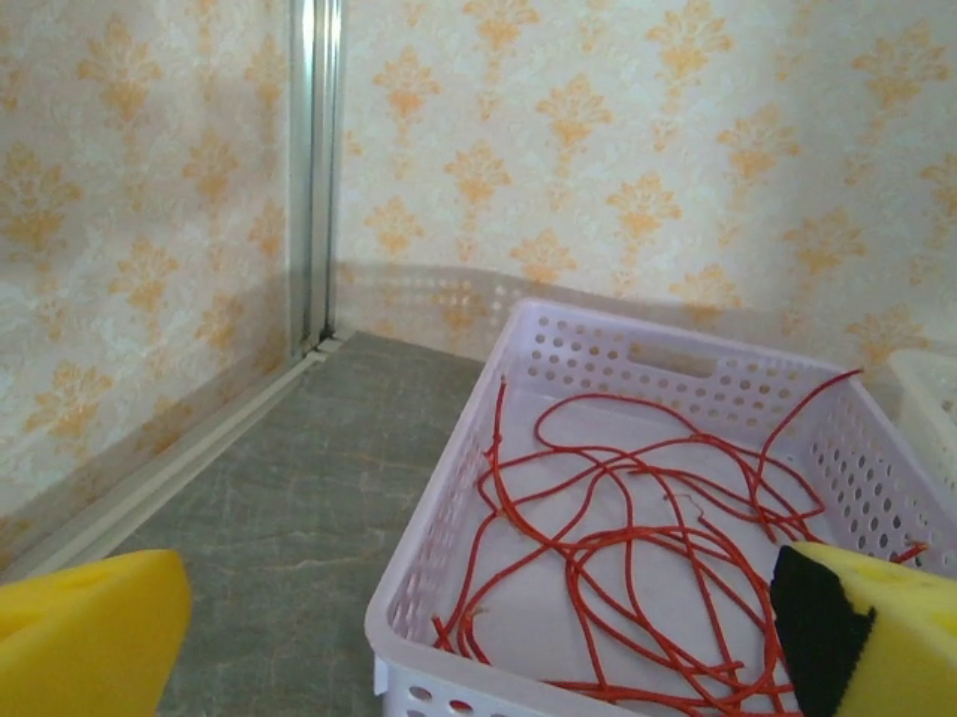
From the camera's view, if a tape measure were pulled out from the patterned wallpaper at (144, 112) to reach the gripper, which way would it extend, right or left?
Right.

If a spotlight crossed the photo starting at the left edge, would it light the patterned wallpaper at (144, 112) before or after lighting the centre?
Before.

